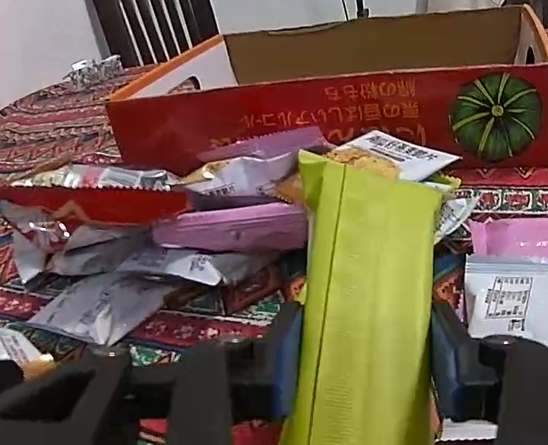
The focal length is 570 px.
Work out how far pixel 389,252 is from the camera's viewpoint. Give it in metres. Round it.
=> approximately 0.14 metres
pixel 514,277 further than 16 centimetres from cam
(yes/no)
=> yes
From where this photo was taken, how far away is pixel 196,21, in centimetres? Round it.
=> approximately 131 centimetres
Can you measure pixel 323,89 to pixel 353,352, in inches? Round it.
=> approximately 10 inches
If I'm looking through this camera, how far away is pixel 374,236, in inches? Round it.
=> approximately 6 inches
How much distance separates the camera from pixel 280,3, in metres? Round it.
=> approximately 1.81 metres
